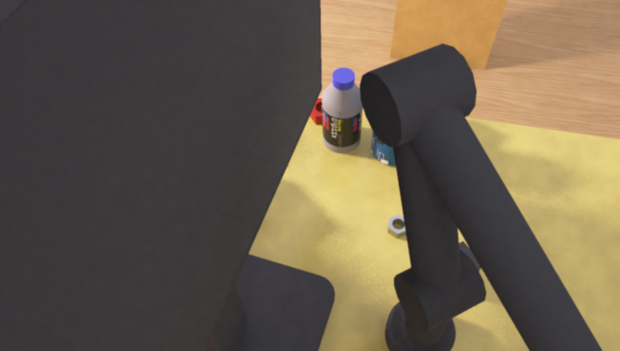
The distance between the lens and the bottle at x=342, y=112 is 691 mm.
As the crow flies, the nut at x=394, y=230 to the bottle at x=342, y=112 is 173 mm.
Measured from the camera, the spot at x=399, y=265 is 655 mm away.
